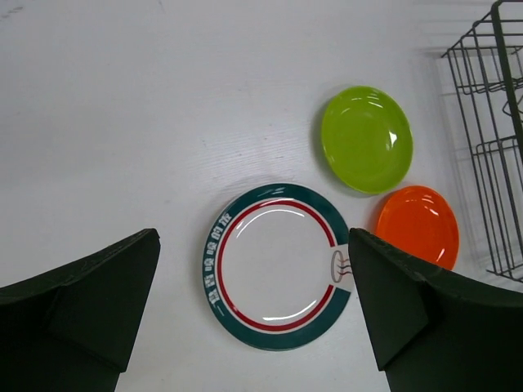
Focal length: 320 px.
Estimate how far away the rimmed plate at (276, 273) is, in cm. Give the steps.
True span ≈ 19.5 cm
Edges: (267, 185), (285, 349)
Apparent span = √((285 - 267)² + (349 - 185)²) = 165 px
Distance from the camera = focal length · true span / apparent span = 320 · 19.5 / 165 = 37.8 cm
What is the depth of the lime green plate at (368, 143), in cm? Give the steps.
True span ≈ 15.0 cm
Edges: (352, 87), (381, 192)
Apparent span = √((381 - 352)² + (192 - 87)²) = 109 px
Distance from the camera = focal length · true span / apparent span = 320 · 15.0 / 109 = 44.0 cm
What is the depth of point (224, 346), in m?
0.368
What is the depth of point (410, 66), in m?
0.494
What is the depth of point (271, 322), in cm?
38.5
